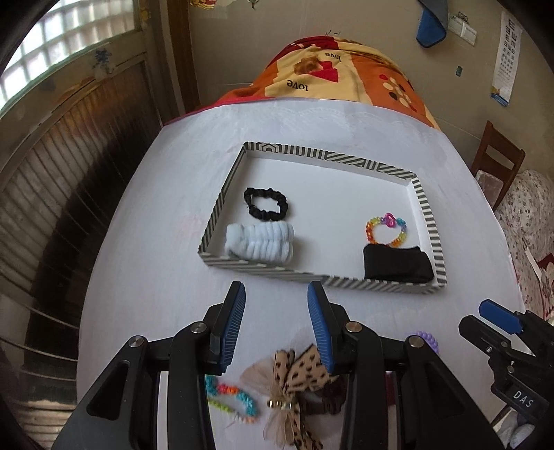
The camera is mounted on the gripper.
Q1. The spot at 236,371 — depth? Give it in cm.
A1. 19.5 centimeters

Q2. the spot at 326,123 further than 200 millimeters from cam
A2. Yep

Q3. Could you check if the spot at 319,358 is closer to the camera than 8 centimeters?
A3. Nope

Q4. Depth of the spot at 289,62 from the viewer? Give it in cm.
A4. 47.4 centimeters

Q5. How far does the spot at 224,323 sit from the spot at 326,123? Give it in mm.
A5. 431 millimeters

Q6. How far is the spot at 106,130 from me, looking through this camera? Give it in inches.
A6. 13.0 inches

